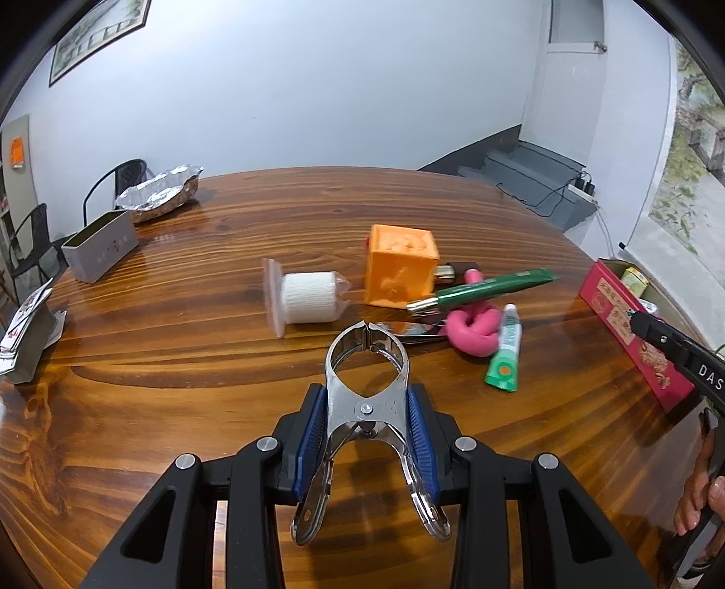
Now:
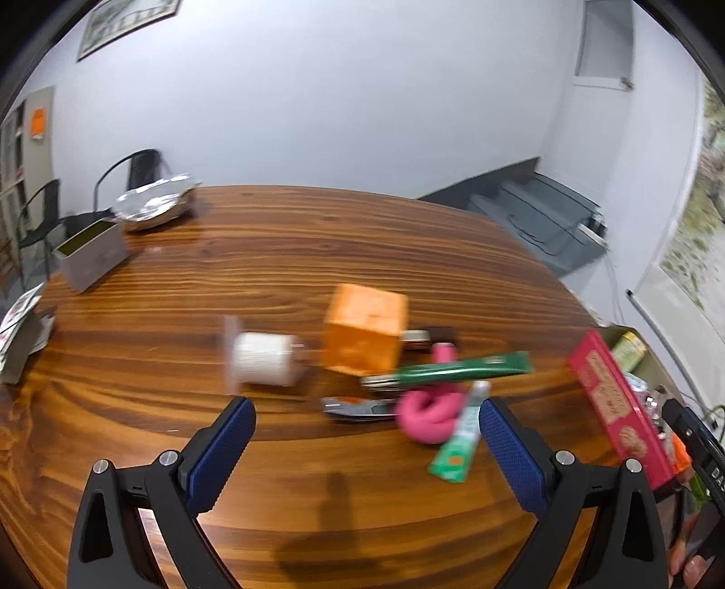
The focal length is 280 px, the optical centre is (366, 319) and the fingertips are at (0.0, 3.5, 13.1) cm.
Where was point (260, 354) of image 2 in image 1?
[307, 289]
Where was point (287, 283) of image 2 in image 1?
[312, 241]
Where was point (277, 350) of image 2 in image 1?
[324, 283]
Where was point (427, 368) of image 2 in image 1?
[464, 287]
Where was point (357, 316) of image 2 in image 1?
[394, 247]
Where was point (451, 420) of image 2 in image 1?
[495, 334]
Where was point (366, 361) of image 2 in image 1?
[405, 290]
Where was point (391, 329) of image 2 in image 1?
[428, 253]
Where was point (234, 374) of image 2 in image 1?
[281, 314]
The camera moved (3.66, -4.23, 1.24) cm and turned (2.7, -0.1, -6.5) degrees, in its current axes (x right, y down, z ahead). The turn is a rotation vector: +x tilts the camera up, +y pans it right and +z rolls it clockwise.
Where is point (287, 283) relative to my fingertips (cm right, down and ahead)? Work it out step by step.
In image 1: (312, 241)
Lens distortion: small
With the camera's turn undone = (312, 241) rotated by (-2.7, 0.1, 6.5) degrees = (321, 250)
Shift in x = 321 - 287 = 34 px
Pixels from centre = 321 - 366 = -45 px
Depth = (focal length * move right - pixels from centre * move ahead) / shift = (280 * 3.66 - (-45) * 1.24) / 34 = (1024.8 - (-55.8)) / 34 = 1080.6 / 34 = 31.8 cm
Right of the camera: about -9.3 cm
Down from the camera: about -4.2 cm
Offset = (right, down, depth) - fingertips = (-9.3, -4.2, 31.8) - (0.0, 3.5, 13.1) = (-9.3, -7.7, 18.7) cm
Between the fingers? no
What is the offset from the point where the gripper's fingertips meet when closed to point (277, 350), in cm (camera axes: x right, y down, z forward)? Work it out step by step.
In image 1: (324, 283)
Lens distortion: small
With the camera's turn undone = (324, 283) rotated by (-2.7, 0.1, 6.5) degrees = (328, 292)
Shift in y = 292 - 350 = -58 px
Pixels from centre = 292 - 319 = -27 px
Depth = (focal length * move down - pixels from centre * move ahead) / shift = (280 * (-4.23) - (-27) * 1.24) / (-58) = (-1184.4 - (-33.48)) / (-58) = -1150.92 / (-58) = 19.8 cm
Right of the camera: about -6.6 cm
Down from the camera: about 2.3 cm
Offset = (right, down, depth) - fingertips = (-6.6, 2.3, 19.8) - (0.0, 3.5, 13.1) = (-6.6, -1.2, 6.7) cm
Between the fingers? no
